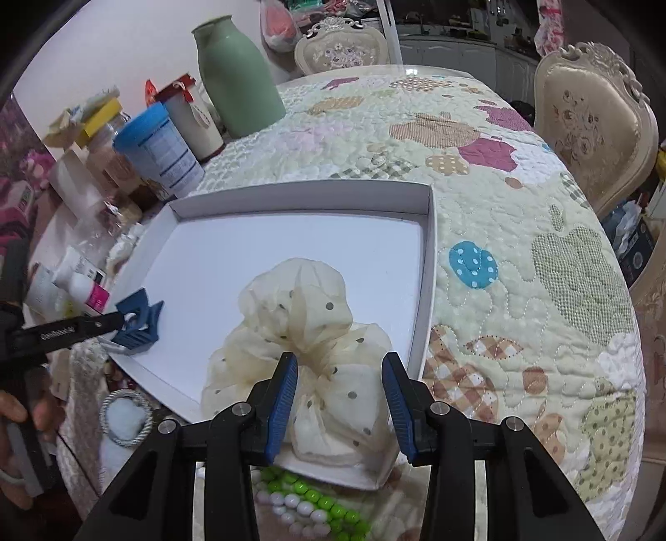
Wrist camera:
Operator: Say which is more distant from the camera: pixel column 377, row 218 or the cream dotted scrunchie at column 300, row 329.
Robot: Looks like pixel column 377, row 218.
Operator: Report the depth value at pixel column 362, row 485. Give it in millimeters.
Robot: About 97 mm from the camera.
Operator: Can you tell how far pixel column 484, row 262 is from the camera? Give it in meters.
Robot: Maybe 0.175 m.
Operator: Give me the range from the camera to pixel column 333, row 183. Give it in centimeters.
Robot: About 21.4 cm.
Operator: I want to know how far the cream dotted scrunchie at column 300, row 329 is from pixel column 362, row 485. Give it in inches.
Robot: 3.5 in or so.
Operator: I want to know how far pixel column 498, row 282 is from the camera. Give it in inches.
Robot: The camera is 6.5 in from pixel column 498, row 282.
